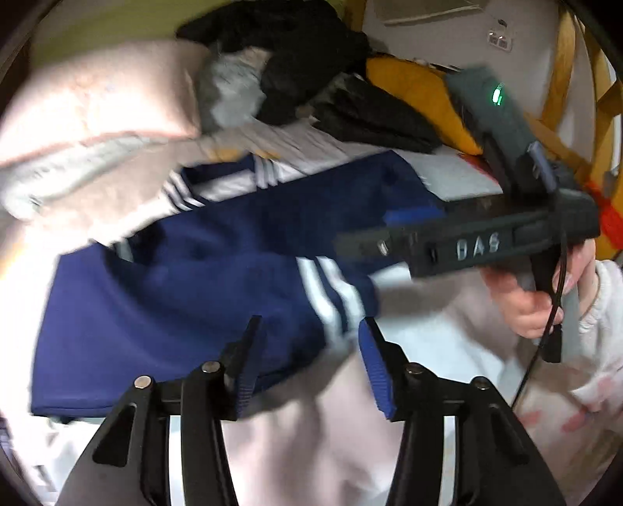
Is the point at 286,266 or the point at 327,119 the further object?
the point at 327,119

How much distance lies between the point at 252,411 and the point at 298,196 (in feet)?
0.841

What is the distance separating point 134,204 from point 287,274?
0.305 metres

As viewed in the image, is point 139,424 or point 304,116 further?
point 304,116

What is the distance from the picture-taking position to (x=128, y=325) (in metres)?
0.156

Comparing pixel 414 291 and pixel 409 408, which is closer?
pixel 409 408

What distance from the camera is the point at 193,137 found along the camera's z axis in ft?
1.456

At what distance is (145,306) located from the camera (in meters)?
0.176

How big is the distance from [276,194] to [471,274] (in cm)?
27.6

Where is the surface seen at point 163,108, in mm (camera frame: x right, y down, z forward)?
(-319, -331, 367)

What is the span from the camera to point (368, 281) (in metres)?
0.213

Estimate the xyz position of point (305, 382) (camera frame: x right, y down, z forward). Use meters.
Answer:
(-0.004, 0.094, 0.167)

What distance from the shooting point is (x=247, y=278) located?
0.717 feet

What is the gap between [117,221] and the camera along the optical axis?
0.286 metres

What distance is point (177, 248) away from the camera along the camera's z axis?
0.232m

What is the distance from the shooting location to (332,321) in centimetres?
19.1

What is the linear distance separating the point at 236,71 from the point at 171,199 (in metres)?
0.541
